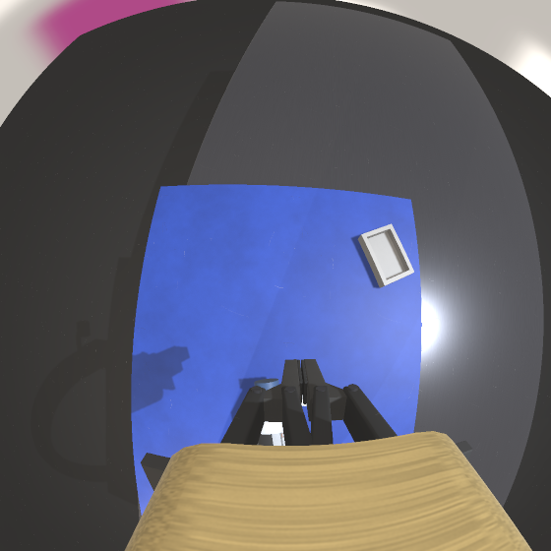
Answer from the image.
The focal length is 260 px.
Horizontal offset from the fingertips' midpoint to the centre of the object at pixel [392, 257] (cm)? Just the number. 19.4
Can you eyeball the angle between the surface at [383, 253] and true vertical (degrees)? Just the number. 90
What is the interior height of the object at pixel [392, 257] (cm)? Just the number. 1.2
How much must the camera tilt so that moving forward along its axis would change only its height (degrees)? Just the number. 13
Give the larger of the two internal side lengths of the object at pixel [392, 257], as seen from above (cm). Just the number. 6.7
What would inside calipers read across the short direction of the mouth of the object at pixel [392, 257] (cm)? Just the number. 4.2
